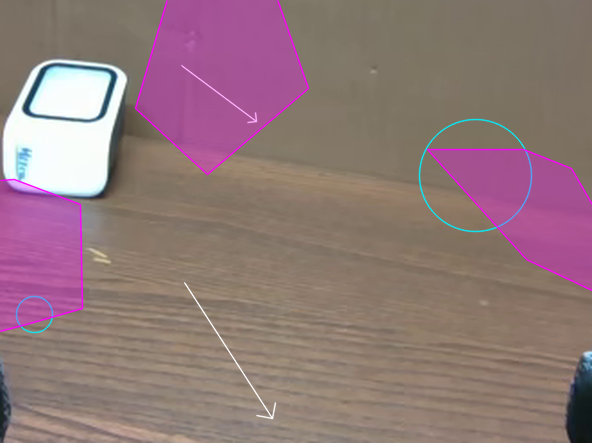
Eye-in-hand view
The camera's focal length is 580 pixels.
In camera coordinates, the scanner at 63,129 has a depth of 0.497 meters.
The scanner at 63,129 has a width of 0.096 meters.
